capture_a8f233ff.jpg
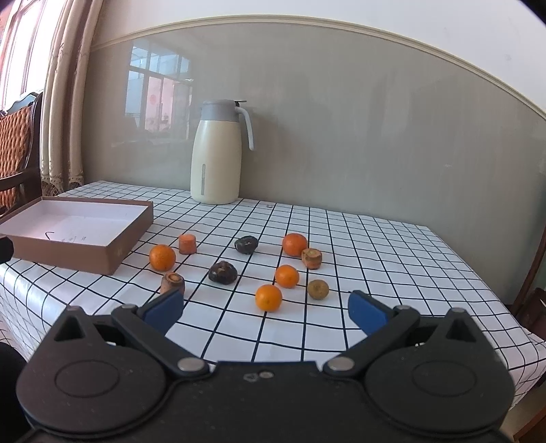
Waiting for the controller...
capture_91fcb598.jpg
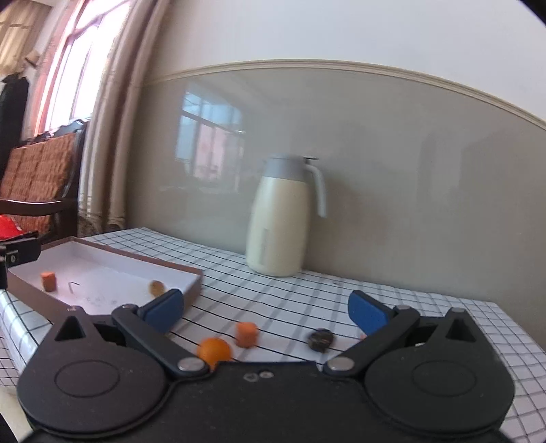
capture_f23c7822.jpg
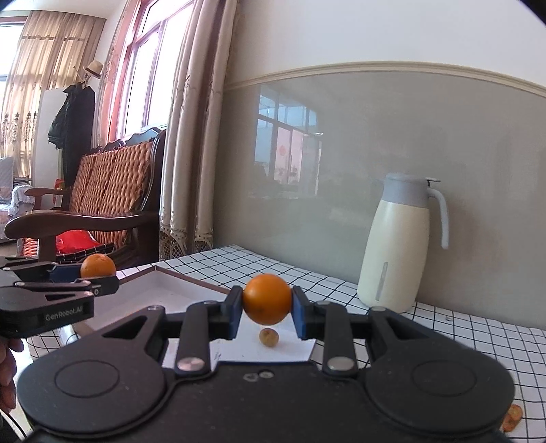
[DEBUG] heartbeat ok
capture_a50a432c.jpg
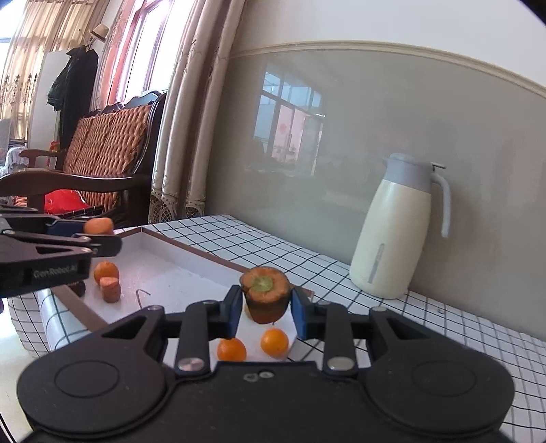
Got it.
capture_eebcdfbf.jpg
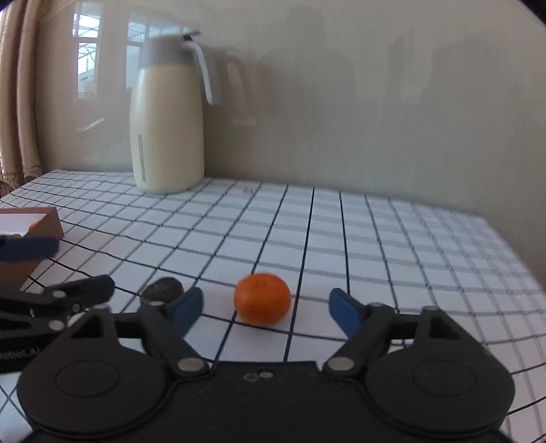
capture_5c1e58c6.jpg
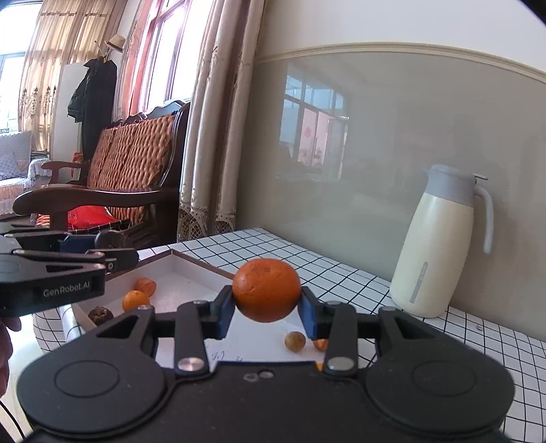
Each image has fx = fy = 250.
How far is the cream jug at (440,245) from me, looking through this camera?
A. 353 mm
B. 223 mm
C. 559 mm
A
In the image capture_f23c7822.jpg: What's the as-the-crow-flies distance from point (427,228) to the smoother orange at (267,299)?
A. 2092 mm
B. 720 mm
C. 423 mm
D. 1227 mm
C
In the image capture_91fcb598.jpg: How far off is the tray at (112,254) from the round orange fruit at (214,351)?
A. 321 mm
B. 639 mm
A
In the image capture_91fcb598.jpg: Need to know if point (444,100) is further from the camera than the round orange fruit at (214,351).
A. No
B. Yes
B
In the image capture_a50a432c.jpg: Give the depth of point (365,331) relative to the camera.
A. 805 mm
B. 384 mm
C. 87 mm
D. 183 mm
C
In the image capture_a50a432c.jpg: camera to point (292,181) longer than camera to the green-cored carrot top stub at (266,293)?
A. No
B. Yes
B
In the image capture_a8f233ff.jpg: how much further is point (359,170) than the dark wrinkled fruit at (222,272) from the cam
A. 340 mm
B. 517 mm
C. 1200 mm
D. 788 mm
A
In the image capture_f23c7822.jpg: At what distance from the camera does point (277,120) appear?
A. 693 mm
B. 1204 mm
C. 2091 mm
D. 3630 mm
A
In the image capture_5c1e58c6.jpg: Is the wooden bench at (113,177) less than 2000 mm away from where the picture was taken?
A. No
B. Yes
B
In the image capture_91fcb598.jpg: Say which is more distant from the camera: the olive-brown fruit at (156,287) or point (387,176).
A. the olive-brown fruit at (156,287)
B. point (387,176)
B
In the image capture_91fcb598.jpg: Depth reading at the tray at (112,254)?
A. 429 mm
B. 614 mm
A
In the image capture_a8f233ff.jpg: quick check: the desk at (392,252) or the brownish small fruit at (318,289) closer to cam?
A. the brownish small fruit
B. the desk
A
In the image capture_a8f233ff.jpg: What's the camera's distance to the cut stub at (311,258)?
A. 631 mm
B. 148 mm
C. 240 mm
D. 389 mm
D
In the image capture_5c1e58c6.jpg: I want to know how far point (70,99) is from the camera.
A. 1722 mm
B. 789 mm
A
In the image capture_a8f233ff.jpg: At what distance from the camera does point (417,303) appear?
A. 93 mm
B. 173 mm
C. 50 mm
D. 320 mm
D
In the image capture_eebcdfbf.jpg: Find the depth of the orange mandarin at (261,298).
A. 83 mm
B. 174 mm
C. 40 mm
B
